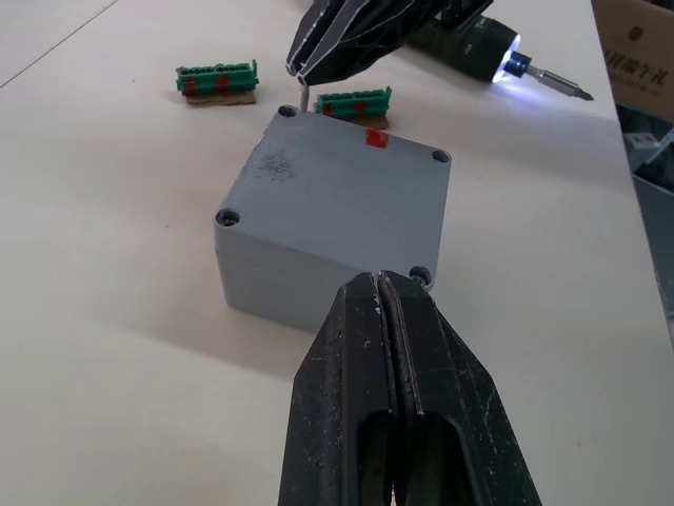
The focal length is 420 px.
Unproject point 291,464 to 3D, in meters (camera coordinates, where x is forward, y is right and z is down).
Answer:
(0.054, -0.006, 0.028)

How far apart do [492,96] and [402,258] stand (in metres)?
0.231

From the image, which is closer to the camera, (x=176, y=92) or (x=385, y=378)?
(x=385, y=378)

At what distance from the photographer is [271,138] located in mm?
157

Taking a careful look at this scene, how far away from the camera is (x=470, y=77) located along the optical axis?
31.8cm

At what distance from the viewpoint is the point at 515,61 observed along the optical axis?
29.9cm

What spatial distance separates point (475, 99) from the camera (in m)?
0.303

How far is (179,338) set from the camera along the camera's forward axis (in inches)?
6.58

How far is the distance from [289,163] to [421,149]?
0.182 ft

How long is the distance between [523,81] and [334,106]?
0.585 feet

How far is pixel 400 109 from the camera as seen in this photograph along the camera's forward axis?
0.924 feet

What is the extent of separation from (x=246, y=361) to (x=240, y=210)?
65 mm

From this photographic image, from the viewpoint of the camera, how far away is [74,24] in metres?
0.281

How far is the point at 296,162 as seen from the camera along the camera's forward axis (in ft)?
0.501

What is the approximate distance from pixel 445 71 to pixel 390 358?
0.304 metres

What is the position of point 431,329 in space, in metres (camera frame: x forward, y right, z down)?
(0.070, 0.016, 0.013)

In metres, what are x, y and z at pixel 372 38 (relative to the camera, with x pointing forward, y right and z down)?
(0.148, 0.012, -0.076)

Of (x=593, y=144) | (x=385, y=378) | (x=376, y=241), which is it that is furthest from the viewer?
(x=593, y=144)

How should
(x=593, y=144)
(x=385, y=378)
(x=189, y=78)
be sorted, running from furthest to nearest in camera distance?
(x=593, y=144) > (x=189, y=78) > (x=385, y=378)

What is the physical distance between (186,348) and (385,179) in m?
0.102

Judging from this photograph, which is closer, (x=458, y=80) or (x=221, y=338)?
(x=221, y=338)

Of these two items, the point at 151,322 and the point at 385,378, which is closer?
the point at 385,378

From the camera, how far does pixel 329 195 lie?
14.7 cm
